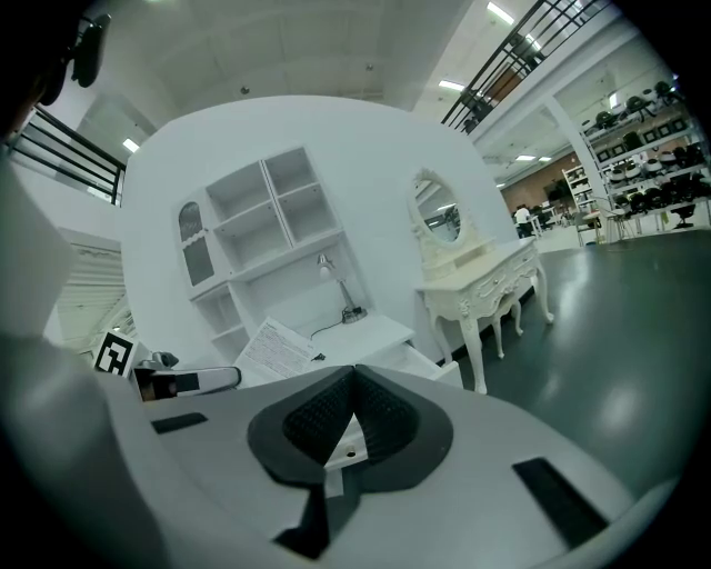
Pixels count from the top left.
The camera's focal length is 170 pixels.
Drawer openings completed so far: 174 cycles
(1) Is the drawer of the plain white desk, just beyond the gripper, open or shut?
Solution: Open
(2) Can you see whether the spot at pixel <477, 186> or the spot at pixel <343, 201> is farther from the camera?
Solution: the spot at pixel <477, 186>
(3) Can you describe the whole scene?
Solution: A gripper with black jaws faces a white desk with built-in shelves, a small lamp and a printed sheet of paper. To the right is an ornate cream dressing table with an oval mirror, standing on a dark, shiny floor. Behind them are a white wall, an upper level with black railings, and racks full of items in a large bright hall.
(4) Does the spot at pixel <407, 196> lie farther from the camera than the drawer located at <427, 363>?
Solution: yes
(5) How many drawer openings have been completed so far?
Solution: 174 cycles
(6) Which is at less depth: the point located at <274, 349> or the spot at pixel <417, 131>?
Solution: That would be the point located at <274, 349>.
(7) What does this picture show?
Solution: A wide-angle view past a gripper's dark jaws shows a white desk with shelves and an ornate dressing table in a large indoor space.
